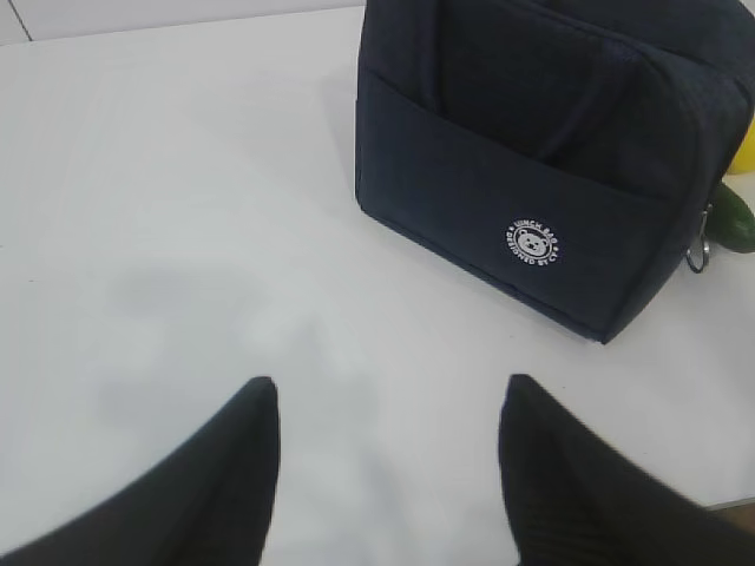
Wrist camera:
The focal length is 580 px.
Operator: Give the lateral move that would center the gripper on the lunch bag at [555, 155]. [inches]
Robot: Probably 3.5 inches right.
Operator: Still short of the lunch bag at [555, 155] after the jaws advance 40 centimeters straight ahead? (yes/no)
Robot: no
